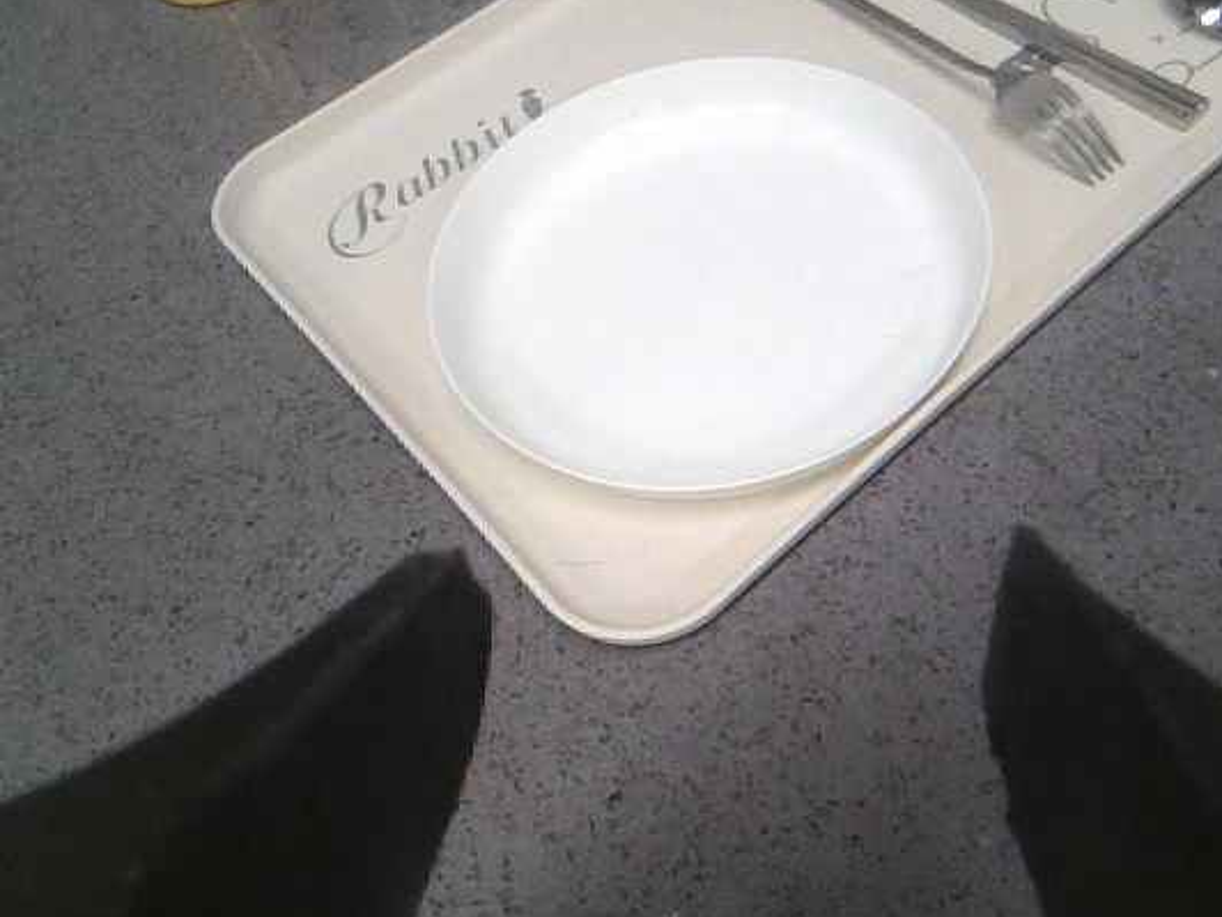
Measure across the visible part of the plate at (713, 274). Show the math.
Physical span ≈ 18.1 cm
Edges: (430, 276), (988, 276)
Apparent span = 988 − 430 = 558 px
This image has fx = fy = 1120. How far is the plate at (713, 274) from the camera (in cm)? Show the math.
Distance from the camera = focal length × physical span / apparent span = 1120 × 18.1 / 558 = 36.3 cm
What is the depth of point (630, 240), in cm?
39.3
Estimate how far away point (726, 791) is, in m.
0.287
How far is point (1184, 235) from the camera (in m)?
0.372
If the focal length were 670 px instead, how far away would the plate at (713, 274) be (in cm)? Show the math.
Distance from the camera = focal length × physical span / apparent span = 670 × 18.1 / 558 = 21.7 cm
